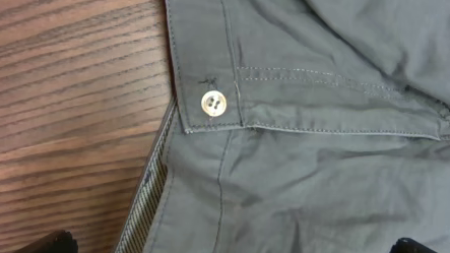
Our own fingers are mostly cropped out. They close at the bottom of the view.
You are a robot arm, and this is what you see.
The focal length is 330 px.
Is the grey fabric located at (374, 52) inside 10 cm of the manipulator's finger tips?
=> No.
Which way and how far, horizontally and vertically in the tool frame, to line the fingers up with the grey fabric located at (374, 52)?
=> Right by 10.0 cm and up by 2.1 cm.
